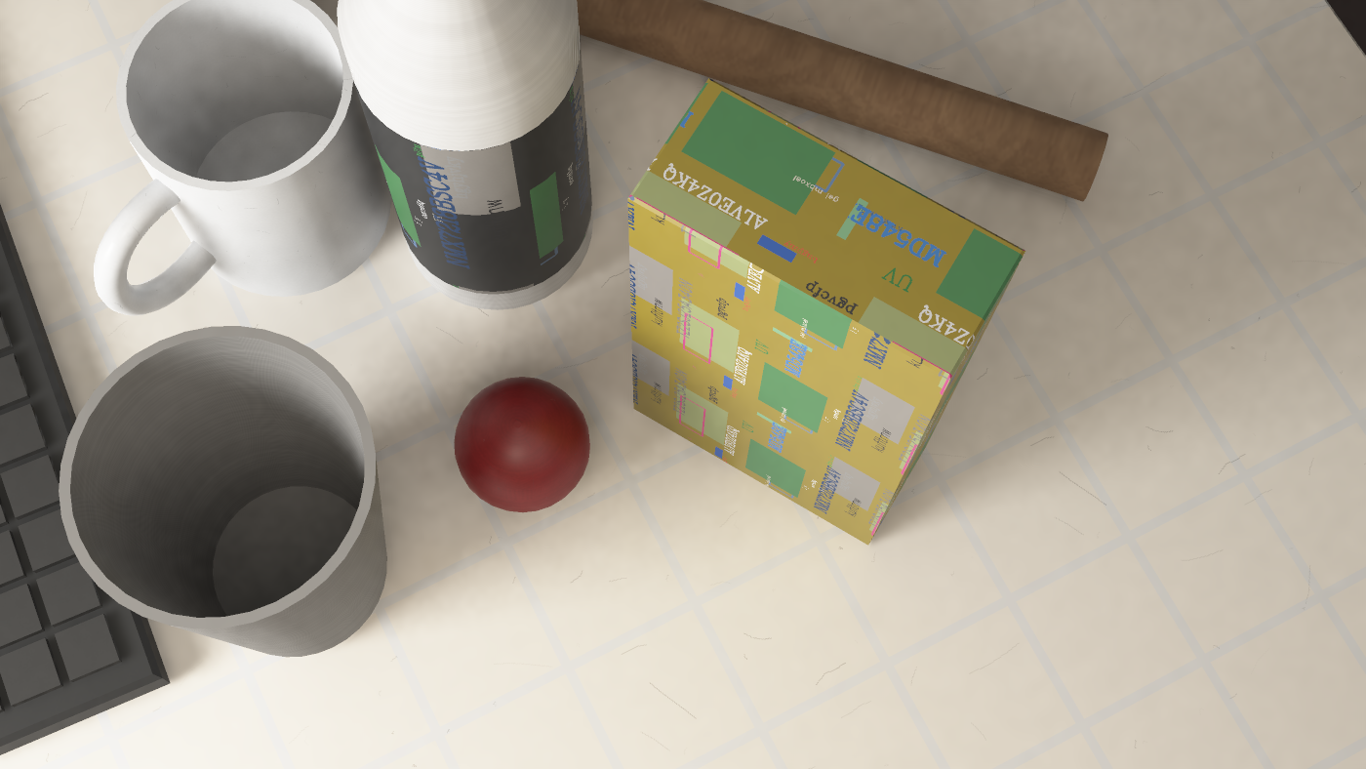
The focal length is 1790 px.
Along the viewing direction, how far away is the cup at (229, 492) in mm? Number only.
577
depth from camera for the spot at (1076, 182)
(Unit: mm) Number only.
617
How far away does the ball at (522, 444) sit from the point where this was shot in mm? Number only.
558
Length of the straight line joining the ball at (522, 444) and the box at (801, 307) in mm? Number only.
144
I need to know if the mug at (237, 126) is closer than 300 mm to the camera.
no
please estimate depth for the spot at (767, 386)
(Unit: mm) Number only.
511
what depth is the spot at (994, 486) at
(Unit: mm) Number only.
601
